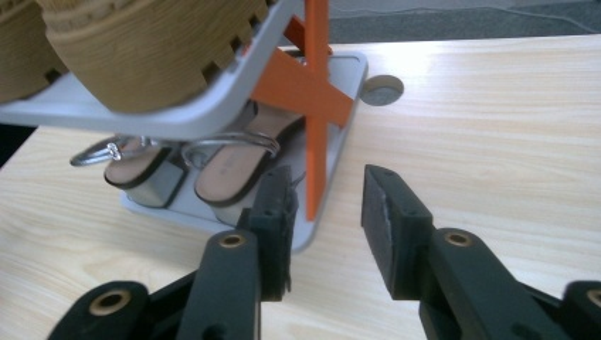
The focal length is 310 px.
Check whether the spot at pixel (332, 26) lies at a greater depth than the spot at pixel (581, 250). Yes or no?
yes
In terms of distance from the camera, does the spot at pixel (248, 87) exceed the spot at pixel (305, 196)? Yes or no?
no
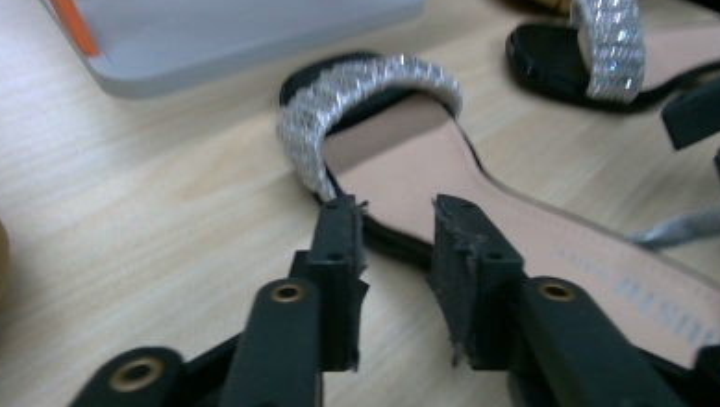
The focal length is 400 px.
Check whether the spot at pixel (426, 174) lies at a greater depth than the spot at pixel (508, 282). Yes or no?
yes
In terms of distance from the camera, does the spot at pixel (297, 295) exceed the spot at pixel (382, 346)? Yes or no?
no
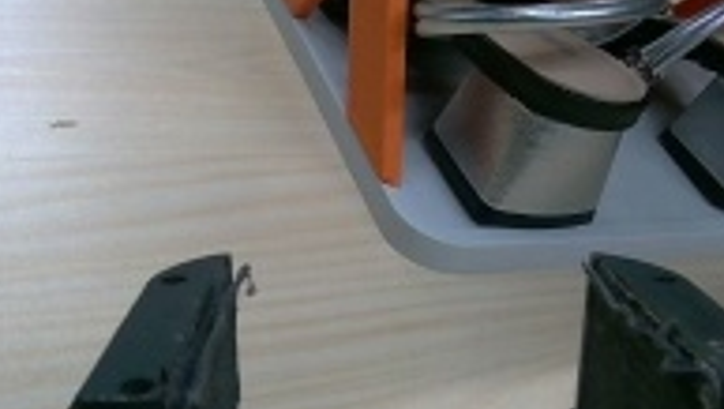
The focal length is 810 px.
Check whether the spot at pixel (61, 129) lies at a greater depth than the spot at pixel (632, 148). Yes or no?
no
In terms of distance from the camera, does the spot at pixel (99, 260) exceed the spot at pixel (650, 358)? Yes or no?
yes
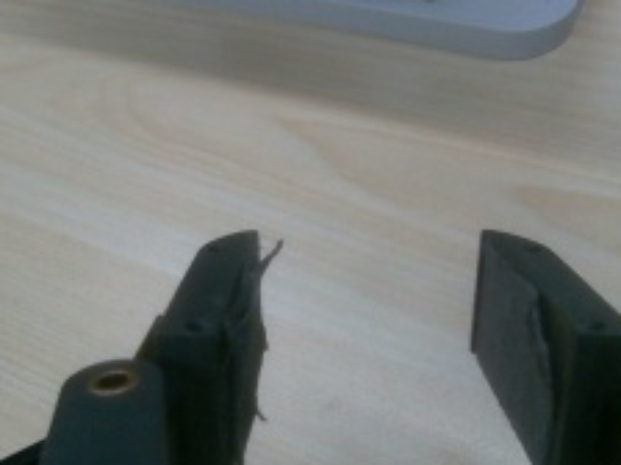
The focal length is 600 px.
Check whether the spot at pixel (156, 106) lies at a greater depth than the spot at pixel (505, 145). Yes or no?
yes
In terms of distance from the camera, does the spot at pixel (364, 45) exceed the spot at pixel (544, 435)? Yes or no?
yes
